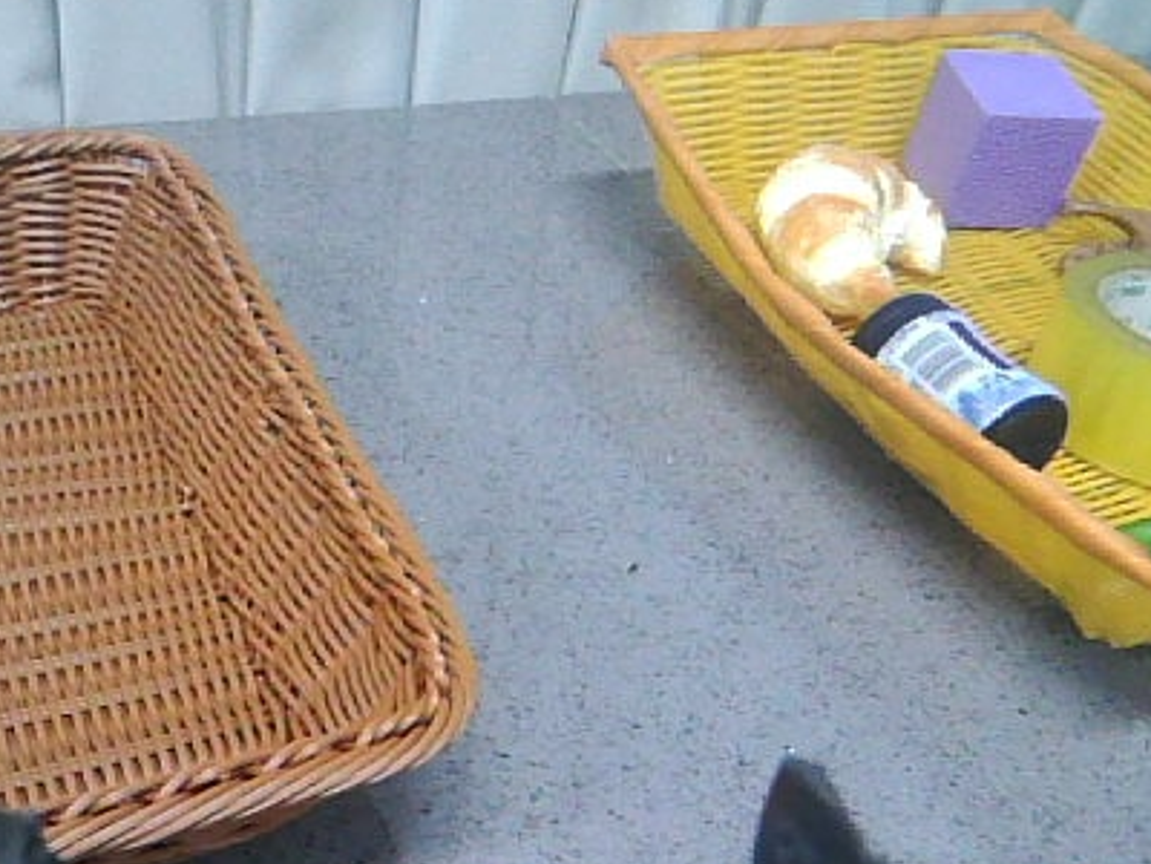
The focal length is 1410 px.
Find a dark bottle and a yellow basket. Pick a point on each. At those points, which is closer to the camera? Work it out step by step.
Dark bottle: pixel (919, 338), depth ~ 53.8 cm
Yellow basket: pixel (735, 102), depth ~ 68.0 cm
Comparison: 53.8 < 68.0
Closer: dark bottle
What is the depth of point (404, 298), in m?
0.624
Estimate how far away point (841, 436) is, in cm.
57.5
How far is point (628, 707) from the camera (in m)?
0.448
